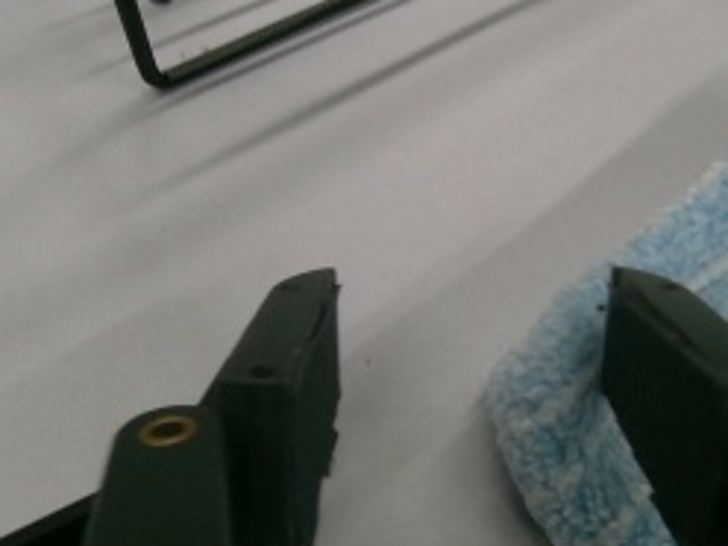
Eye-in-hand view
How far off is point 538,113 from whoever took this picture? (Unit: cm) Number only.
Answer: 16.9
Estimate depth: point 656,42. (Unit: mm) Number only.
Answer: 187
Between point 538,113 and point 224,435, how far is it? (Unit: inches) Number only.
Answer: 5.2
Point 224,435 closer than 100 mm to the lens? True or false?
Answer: true
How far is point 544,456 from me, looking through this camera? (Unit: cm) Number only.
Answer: 9.5
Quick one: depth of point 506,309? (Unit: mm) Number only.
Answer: 141
